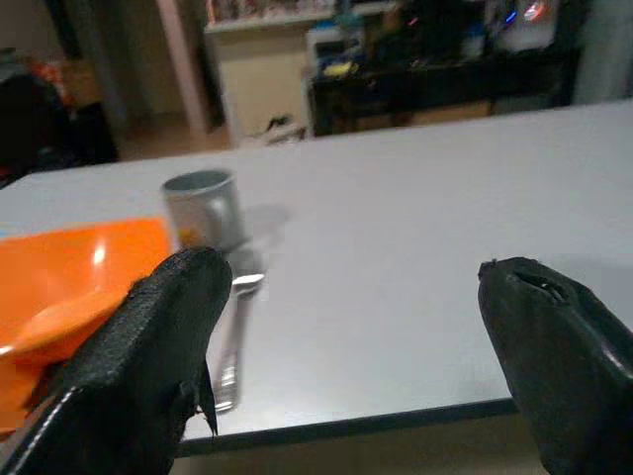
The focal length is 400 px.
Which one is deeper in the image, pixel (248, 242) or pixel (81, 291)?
pixel (248, 242)

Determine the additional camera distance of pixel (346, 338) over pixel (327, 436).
0.064 m

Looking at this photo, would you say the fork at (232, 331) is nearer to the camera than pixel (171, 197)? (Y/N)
Y

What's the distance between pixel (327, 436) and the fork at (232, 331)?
0.122 m

